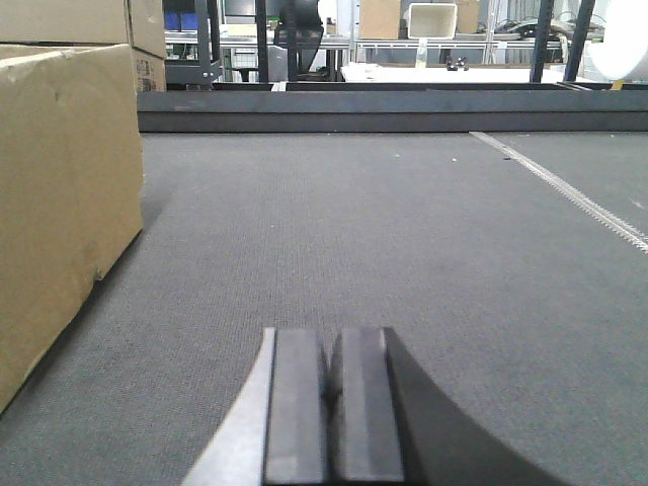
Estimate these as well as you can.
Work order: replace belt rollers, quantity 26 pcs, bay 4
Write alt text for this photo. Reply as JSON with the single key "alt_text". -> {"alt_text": "A gripper reaching over a dark grey surface, with a cardboard box on the left and cluttered shelving in the background"}
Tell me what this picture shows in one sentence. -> A two-fingered gripper points out over a mostly empty dark grey surface, with a brown cardboard box at the left and shelves and boxes behind.
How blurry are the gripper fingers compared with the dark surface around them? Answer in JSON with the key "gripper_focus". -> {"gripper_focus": "blurrier than the surface"}
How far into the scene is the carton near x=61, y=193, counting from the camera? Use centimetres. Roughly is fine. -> 36 centimetres.
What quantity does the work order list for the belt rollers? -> The work order lists 26 pcs.
